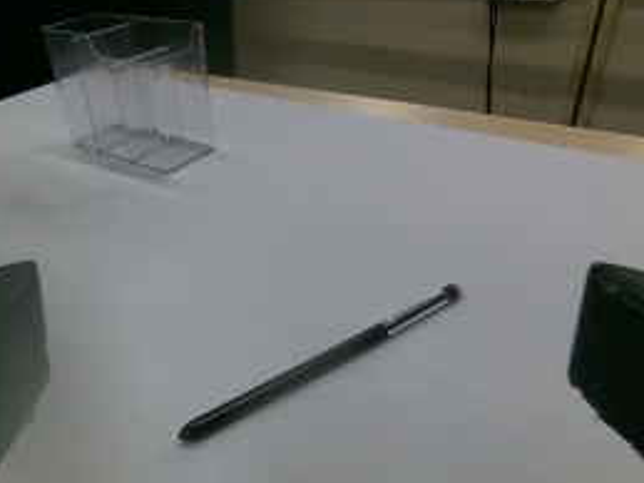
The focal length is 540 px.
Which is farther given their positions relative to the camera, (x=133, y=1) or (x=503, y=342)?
(x=133, y=1)

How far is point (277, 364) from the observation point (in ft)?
0.789

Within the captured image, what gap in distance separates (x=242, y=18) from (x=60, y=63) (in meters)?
1.458

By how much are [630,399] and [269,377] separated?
16.6 cm

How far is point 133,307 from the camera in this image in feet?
0.896

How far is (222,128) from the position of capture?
48.1cm

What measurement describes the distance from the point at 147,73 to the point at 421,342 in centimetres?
25.7

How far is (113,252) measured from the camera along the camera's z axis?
0.316 m

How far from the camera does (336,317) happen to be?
266mm

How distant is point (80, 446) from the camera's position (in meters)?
0.202

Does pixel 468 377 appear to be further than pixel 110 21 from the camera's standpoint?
No

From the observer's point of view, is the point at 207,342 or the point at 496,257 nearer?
the point at 207,342

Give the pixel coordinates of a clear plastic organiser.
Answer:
(135, 88)

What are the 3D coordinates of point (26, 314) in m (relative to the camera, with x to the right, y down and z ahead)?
(-0.044, 0.011, 0.075)

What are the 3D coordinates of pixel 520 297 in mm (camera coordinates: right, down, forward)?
(97, 28, 280)

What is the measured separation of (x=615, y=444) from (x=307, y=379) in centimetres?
11.6

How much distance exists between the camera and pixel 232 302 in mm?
276

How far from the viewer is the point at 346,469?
197mm
